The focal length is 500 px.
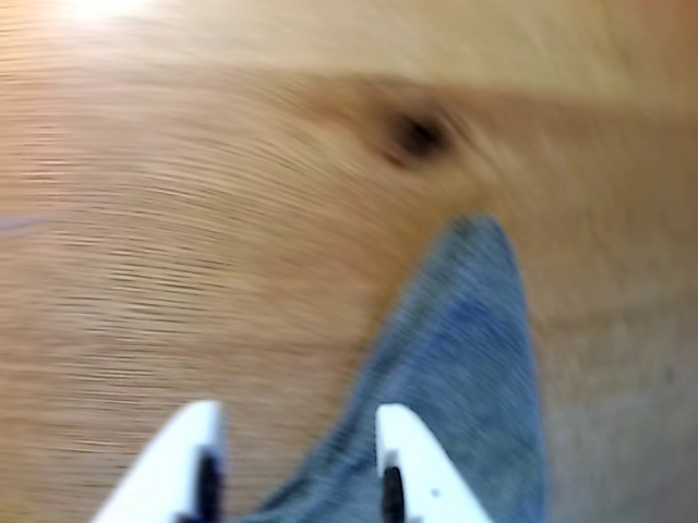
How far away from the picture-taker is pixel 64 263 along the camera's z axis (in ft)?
0.520

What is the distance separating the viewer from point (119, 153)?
166mm

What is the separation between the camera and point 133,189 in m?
0.167

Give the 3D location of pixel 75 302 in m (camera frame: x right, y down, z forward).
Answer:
(-0.095, 0.020, 0.159)

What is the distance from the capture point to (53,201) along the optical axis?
0.519 feet

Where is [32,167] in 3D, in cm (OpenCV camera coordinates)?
(-11.5, -3.0, 15.6)

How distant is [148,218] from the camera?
0.168 meters

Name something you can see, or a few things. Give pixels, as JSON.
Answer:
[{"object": "cloth", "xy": [457, 382]}, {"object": "knot", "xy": [418, 133]}]

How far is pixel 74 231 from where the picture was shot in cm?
16.0

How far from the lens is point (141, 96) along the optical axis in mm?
168

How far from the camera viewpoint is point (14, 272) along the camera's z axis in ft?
0.500
